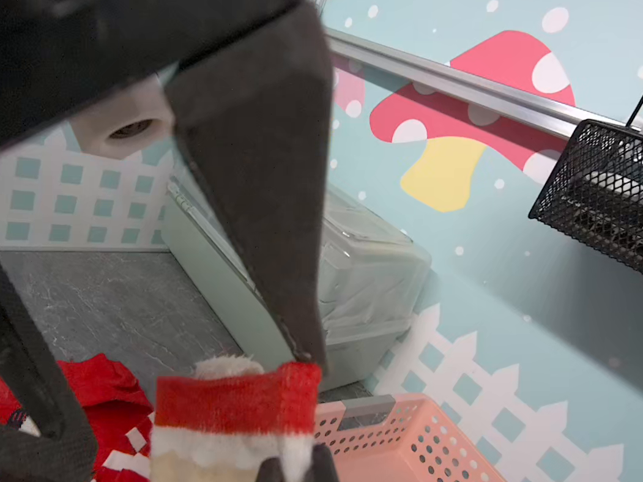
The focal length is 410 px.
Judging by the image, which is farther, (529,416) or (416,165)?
(416,165)

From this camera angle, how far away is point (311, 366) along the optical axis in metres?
0.104

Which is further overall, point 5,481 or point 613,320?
point 613,320

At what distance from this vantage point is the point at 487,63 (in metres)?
0.596

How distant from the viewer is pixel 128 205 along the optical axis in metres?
0.711

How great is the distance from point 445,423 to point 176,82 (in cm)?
53.2

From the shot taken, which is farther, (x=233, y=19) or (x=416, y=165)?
(x=416, y=165)

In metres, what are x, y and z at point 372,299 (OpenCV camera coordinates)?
(0.060, 0.068, 0.517)

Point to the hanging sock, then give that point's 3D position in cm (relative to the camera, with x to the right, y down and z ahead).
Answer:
[215,474], at (-3.0, 6.2, 11.2)

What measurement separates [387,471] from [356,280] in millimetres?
223

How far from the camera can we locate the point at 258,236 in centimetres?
7.0

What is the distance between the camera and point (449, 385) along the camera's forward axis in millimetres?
602

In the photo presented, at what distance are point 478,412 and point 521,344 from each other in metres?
0.107

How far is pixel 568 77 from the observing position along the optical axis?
0.537m

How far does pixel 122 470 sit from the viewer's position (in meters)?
0.331

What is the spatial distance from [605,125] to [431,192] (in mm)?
291

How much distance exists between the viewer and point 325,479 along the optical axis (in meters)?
0.087

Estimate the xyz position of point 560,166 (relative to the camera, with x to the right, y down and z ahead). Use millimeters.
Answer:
(199, -58, 367)
